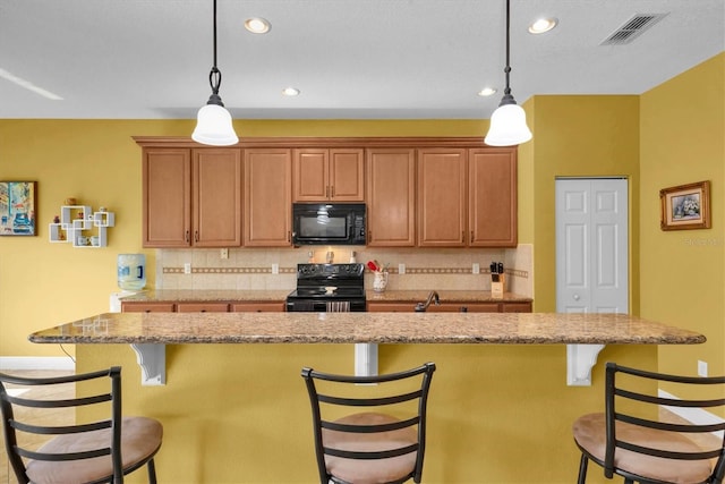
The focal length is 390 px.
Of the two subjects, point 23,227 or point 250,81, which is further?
point 23,227

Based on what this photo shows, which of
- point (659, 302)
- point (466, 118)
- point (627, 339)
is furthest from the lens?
point (466, 118)

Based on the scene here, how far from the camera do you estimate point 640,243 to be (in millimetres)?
3488

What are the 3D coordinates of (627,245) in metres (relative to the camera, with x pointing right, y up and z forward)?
(2.42, -0.03, 3.53)

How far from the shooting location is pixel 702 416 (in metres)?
2.90

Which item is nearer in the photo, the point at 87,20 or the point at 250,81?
the point at 87,20

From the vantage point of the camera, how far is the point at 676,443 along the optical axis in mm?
1346

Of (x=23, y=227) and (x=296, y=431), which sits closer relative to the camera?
(x=296, y=431)

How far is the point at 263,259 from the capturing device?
4117mm

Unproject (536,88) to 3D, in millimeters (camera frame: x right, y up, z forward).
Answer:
(1497, 1316, 3318)

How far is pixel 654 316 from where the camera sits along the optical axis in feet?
11.0

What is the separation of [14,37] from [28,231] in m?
2.34

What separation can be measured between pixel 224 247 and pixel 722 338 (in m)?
4.14

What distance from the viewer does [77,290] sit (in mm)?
4098

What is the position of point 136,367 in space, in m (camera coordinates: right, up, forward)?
(-1.02, -0.57, 1.73)

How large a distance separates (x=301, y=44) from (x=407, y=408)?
2.31 metres

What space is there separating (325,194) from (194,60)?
1.56 m

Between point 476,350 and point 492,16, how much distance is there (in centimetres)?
190

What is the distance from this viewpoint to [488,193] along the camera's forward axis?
3.77 metres

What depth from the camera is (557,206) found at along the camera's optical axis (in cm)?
351

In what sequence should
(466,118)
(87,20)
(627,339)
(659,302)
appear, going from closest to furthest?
1. (627,339)
2. (87,20)
3. (659,302)
4. (466,118)

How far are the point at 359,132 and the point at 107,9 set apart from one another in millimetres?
2342

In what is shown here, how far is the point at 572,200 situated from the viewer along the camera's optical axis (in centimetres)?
351
